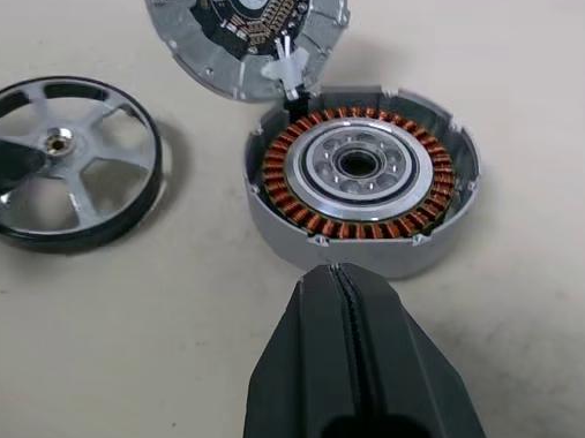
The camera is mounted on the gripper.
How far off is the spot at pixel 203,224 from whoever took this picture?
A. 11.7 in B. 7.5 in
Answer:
B
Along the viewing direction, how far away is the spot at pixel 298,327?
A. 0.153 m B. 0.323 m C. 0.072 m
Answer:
C
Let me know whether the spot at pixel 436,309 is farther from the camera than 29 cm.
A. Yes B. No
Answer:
B
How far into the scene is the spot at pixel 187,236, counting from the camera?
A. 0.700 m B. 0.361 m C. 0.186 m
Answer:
C
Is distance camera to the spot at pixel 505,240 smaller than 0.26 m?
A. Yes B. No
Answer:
A
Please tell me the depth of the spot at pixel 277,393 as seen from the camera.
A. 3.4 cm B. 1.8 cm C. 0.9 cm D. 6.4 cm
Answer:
D
